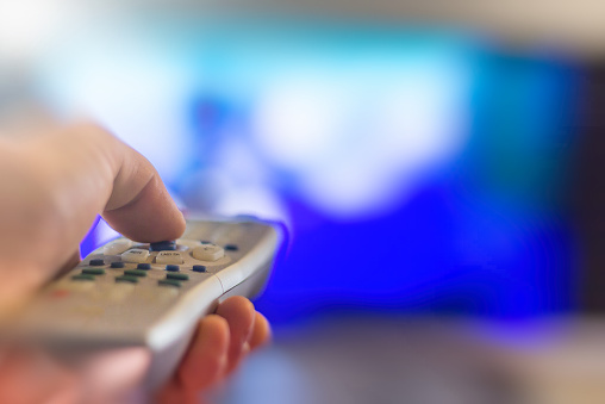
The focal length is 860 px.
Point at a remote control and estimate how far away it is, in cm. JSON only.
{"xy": [151, 291], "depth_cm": 29.4}
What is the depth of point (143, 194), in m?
0.33
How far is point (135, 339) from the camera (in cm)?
25.6
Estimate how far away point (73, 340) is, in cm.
24.9
